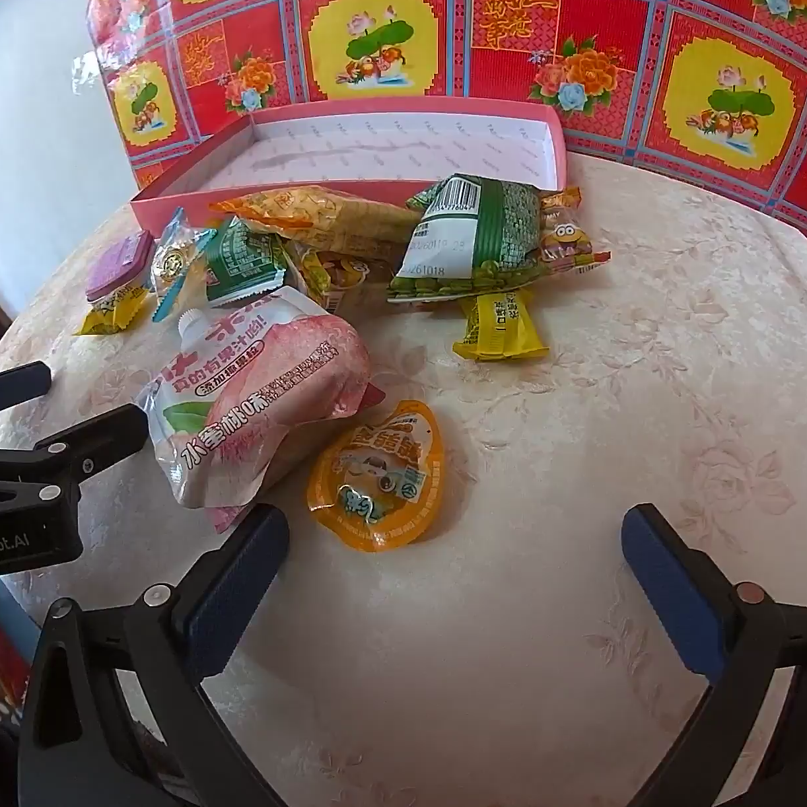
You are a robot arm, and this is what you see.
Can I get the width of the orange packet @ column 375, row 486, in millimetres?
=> About 39 millimetres across.
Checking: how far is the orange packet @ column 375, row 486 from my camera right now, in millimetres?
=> Roughly 100 millimetres.
